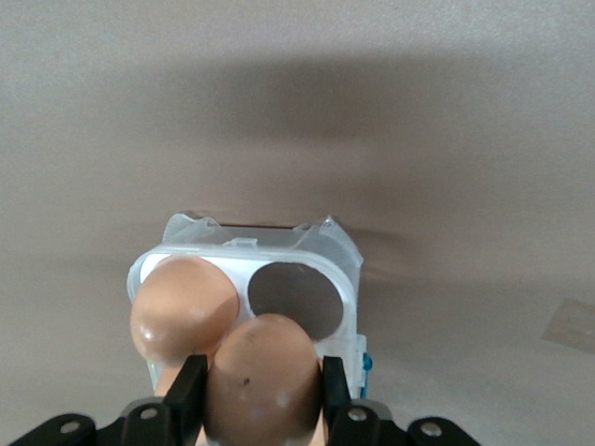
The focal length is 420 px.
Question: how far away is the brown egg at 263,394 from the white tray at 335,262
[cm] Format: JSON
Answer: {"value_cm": 5.8}

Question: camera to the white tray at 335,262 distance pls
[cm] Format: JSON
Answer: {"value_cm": 16.4}

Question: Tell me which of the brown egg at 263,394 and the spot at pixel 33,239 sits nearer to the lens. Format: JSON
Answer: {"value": "brown egg at 263,394"}

